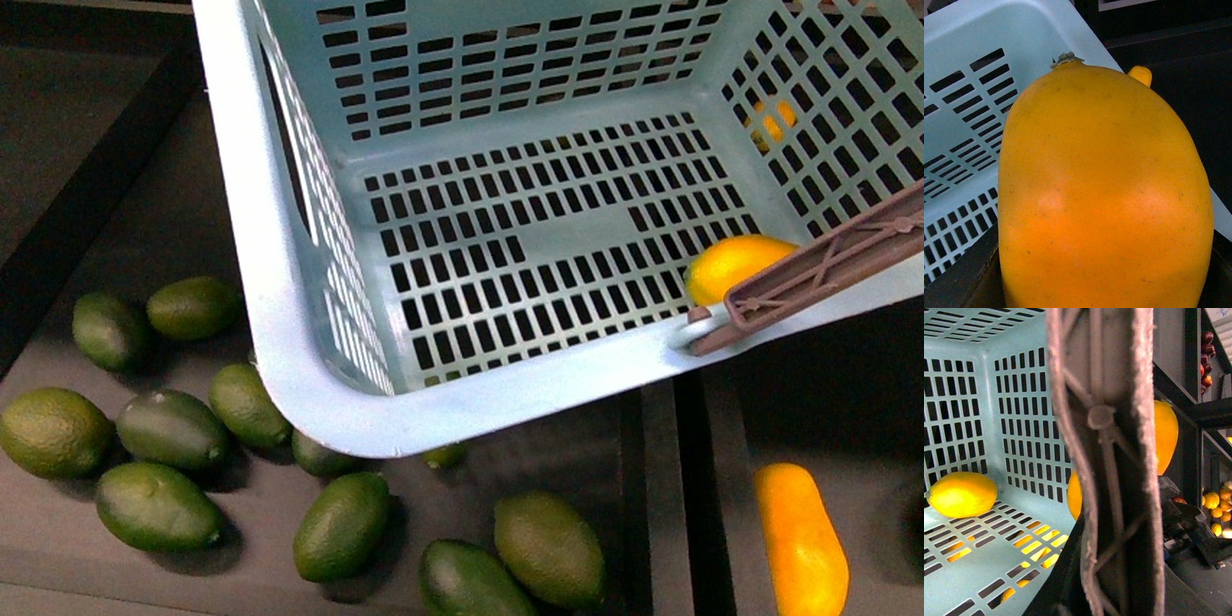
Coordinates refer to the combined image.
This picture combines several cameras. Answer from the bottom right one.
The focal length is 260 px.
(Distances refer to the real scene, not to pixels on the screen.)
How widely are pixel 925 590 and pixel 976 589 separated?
4.3cm

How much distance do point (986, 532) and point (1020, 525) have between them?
3.9 cm

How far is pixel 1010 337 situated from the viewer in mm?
276

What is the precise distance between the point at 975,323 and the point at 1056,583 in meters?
0.245

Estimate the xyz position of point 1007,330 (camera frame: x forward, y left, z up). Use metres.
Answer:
(0.262, 0.072, 0.135)

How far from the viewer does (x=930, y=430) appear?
28.4 cm

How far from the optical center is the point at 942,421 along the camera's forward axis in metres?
0.290

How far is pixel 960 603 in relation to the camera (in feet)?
0.666

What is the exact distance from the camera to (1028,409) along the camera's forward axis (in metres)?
0.290

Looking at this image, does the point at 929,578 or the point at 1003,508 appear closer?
the point at 929,578

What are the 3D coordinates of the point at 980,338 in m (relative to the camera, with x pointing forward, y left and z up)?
(0.280, 0.108, 0.136)

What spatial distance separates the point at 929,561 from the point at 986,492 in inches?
3.54

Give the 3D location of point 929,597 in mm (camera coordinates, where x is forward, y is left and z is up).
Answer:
(208, 123, -112)

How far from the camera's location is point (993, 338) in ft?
0.944

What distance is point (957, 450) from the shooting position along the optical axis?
31.0 cm

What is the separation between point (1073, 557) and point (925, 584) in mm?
211

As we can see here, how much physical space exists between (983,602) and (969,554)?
0.207ft

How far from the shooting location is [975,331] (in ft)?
0.839

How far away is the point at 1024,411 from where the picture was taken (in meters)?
0.296

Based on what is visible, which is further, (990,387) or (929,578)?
(990,387)
